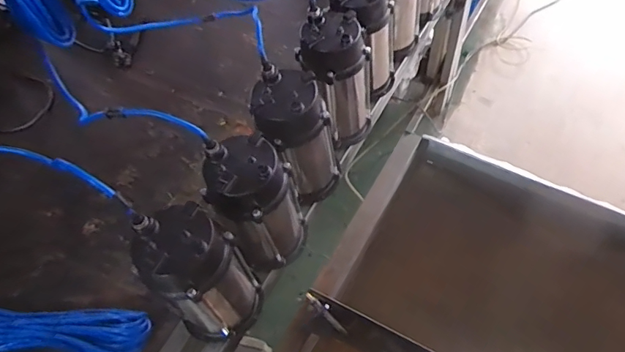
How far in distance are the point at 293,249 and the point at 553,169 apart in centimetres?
145.2

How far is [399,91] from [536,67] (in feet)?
2.349

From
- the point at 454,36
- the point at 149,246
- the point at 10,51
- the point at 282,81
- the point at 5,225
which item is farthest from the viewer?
the point at 454,36

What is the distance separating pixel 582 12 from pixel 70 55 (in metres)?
2.249

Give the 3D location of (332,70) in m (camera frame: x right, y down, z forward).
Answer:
(0.041, -0.194, 0.822)

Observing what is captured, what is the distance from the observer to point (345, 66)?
797 millimetres

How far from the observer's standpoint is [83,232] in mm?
903

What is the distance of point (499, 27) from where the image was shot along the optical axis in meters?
2.189

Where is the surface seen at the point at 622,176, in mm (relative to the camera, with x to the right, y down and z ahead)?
(1286, 1, 1693)

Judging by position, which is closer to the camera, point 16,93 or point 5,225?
point 5,225

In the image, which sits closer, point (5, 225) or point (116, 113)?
point (116, 113)

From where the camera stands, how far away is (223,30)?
116.7 centimetres

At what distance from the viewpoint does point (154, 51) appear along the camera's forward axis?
1.172 m

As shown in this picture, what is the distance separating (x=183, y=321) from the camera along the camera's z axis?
0.773m

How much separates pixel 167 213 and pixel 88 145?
1.653ft

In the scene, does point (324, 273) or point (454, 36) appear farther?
point (454, 36)

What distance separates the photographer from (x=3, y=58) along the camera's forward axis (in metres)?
1.125

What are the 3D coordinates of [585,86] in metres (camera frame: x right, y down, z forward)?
(1.229, -0.403, 1.877)

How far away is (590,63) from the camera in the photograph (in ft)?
6.386

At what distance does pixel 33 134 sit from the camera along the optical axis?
1037 mm

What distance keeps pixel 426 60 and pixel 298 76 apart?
121.0 centimetres

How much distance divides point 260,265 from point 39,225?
44.4 cm

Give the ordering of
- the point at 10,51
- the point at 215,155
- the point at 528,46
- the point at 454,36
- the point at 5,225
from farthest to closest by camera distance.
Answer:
the point at 528,46 → the point at 454,36 → the point at 10,51 → the point at 5,225 → the point at 215,155
